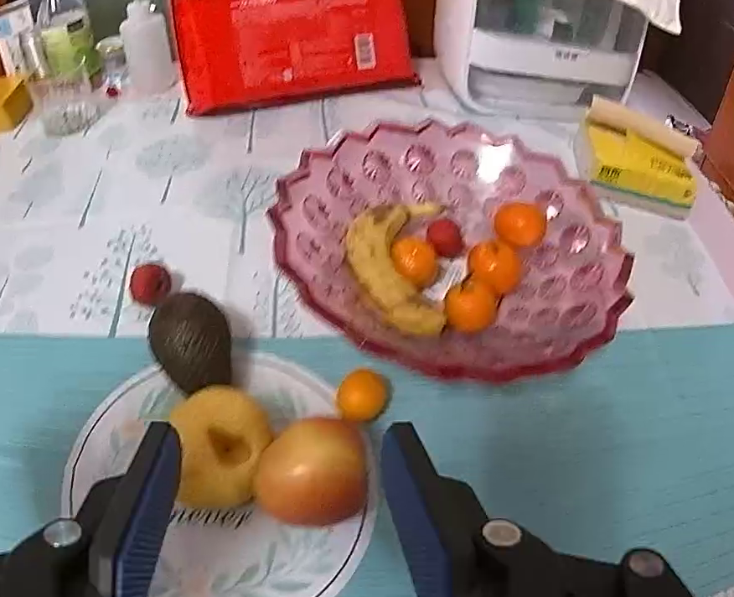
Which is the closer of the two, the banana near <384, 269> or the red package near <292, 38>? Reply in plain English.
Measured from the camera, the closer of the banana near <384, 269> and the red package near <292, 38> is the banana.
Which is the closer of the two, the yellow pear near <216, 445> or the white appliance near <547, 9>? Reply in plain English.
Measured from the camera, the closer of the yellow pear near <216, 445> and the white appliance near <547, 9> is the yellow pear.
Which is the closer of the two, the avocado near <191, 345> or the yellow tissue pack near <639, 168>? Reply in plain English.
Measured from the camera, the closer of the avocado near <191, 345> and the yellow tissue pack near <639, 168> is the avocado.
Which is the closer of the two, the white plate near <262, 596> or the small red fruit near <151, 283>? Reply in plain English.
Measured from the camera, the closer of the white plate near <262, 596> and the small red fruit near <151, 283> is the white plate.
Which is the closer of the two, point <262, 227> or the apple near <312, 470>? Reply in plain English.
Measured from the camera, the closer of point <262, 227> and the apple near <312, 470> is the apple near <312, 470>.
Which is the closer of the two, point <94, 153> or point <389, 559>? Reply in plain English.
Measured from the camera, the closer of point <94, 153> and point <389, 559> is point <389, 559>.
